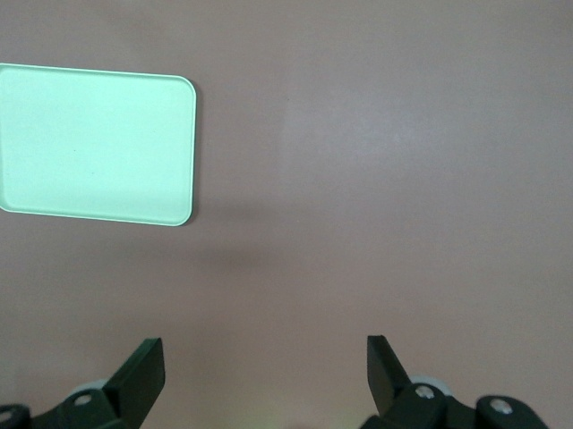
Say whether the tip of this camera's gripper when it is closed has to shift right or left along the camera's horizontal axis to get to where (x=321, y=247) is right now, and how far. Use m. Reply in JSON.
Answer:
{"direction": "right", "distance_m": 0.072}

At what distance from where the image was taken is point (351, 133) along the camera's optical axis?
0.606 meters

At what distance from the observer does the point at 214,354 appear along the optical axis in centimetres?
68.9

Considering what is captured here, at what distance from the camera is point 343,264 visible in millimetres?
645

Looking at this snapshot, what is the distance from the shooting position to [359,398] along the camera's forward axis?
0.688 m

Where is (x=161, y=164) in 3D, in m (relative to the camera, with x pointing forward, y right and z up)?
(0.629, -0.231, 0.095)

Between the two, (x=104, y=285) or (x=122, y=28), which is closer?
(x=122, y=28)

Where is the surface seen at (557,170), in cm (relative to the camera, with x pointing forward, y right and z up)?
(59.7, 46.7, 8.0)

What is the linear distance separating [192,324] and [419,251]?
1.502 ft

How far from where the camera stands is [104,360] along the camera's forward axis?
705 mm

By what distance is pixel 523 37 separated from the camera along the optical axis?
0.565 metres

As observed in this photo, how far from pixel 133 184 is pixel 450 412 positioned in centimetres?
64.4

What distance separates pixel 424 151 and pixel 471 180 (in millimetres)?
98

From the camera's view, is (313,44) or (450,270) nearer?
(313,44)

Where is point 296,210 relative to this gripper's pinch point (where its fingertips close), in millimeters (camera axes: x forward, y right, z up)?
(469, 26, 70)

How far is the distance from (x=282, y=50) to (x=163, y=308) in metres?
0.530

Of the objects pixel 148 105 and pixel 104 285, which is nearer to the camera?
pixel 148 105

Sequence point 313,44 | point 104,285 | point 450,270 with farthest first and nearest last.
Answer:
point 104,285 > point 450,270 > point 313,44

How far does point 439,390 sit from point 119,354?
74.9 centimetres

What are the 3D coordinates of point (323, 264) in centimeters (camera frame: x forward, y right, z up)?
(64.7, 6.5, -9.2)

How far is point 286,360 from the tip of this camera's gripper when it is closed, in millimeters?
567

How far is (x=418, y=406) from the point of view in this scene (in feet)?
0.320

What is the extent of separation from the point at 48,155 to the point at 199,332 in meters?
0.439

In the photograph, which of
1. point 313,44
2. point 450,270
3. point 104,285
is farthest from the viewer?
point 104,285

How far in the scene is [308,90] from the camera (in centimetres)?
59.8

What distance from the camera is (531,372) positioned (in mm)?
660

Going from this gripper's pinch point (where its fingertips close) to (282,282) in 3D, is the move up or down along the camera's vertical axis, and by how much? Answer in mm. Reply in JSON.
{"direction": "down", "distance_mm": 67}
